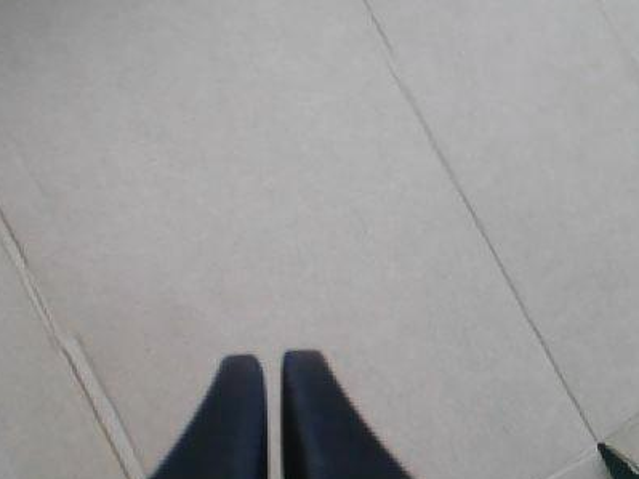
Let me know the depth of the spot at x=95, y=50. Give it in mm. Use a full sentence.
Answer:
The distance between the lens and the spot at x=95, y=50 is 319 mm.
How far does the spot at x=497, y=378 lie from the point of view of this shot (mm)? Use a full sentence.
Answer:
The camera sees the spot at x=497, y=378 at a depth of 347 mm.
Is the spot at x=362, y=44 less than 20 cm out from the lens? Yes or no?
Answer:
No
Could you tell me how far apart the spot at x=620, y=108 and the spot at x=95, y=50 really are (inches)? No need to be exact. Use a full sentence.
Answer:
The 3D distance between the spot at x=620, y=108 and the spot at x=95, y=50 comes to 9 in.
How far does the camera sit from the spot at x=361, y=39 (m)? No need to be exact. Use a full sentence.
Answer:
Seen from the camera, the spot at x=361, y=39 lies at a depth of 0.34 m.
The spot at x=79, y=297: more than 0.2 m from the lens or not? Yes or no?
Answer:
Yes
